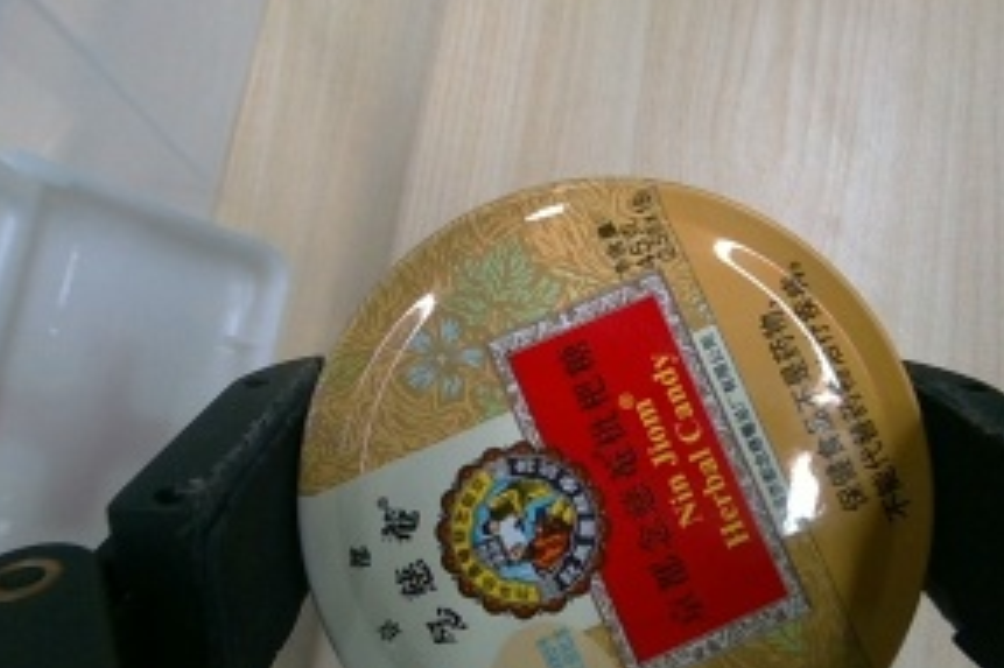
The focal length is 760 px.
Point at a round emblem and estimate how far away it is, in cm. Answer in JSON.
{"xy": [522, 526], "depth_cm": 7.8}
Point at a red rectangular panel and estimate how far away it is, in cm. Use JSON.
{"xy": [652, 477], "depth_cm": 7.8}
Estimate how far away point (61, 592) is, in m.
0.061
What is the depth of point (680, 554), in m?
0.078
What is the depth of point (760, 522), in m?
0.078
